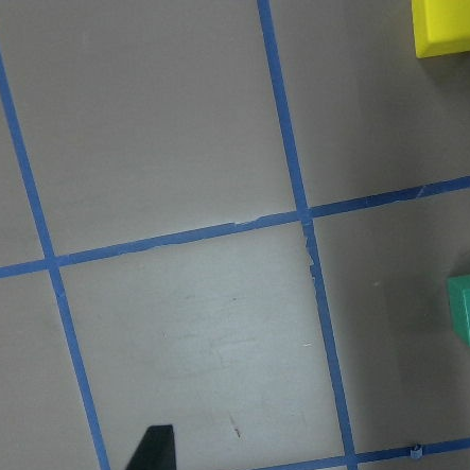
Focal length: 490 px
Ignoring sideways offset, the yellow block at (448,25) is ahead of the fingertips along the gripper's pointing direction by 22 cm.
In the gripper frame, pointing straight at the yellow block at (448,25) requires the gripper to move up.
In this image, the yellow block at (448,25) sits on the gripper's right.
